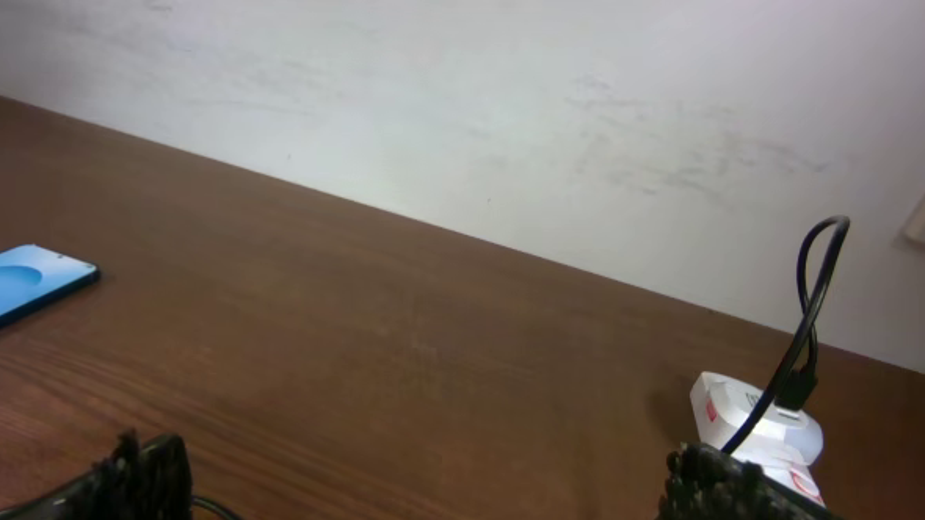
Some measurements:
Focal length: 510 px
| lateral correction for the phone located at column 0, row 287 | 31.5 cm left |
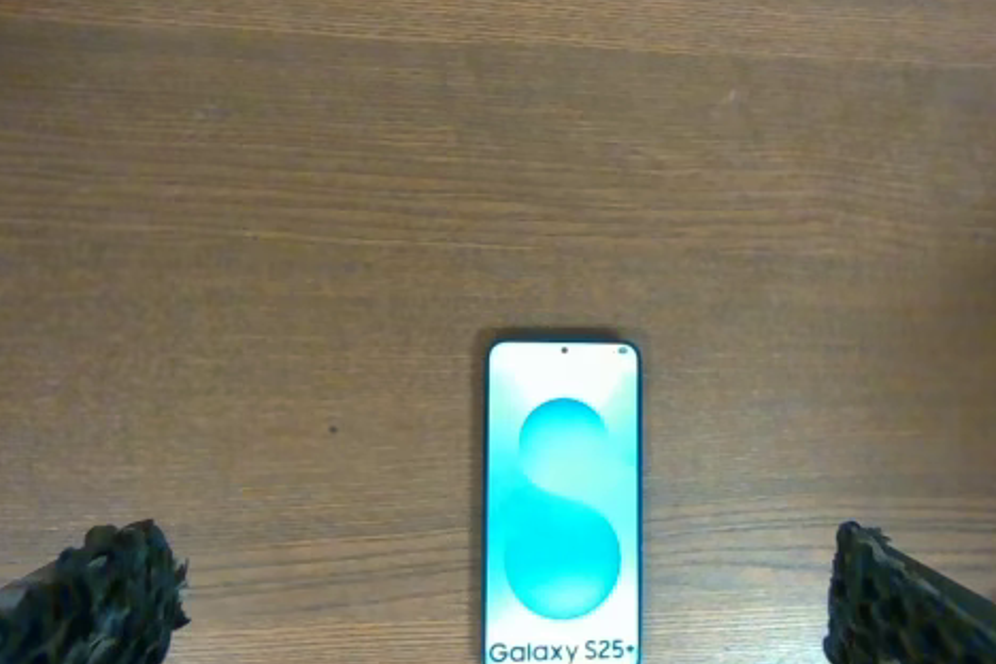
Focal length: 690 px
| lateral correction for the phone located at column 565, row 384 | 2.3 cm right |
